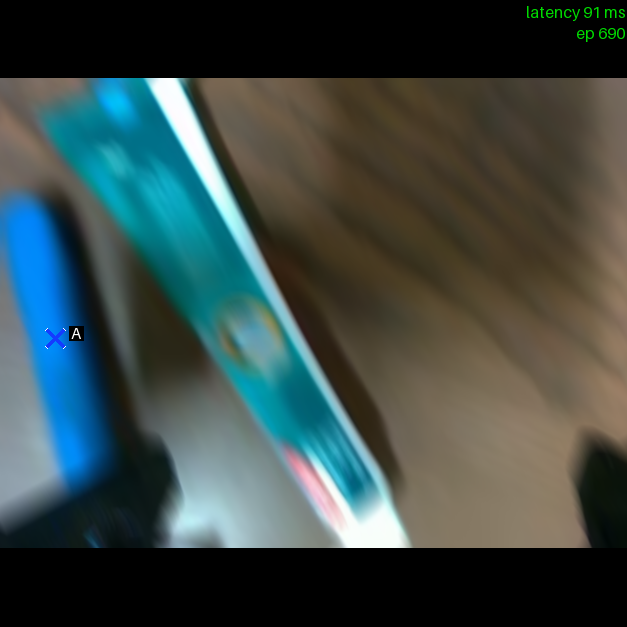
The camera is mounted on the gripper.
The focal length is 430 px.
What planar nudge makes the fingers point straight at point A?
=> left: 2.8 inches; up: 0.9 inches
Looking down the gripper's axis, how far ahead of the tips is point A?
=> 0.6 inches
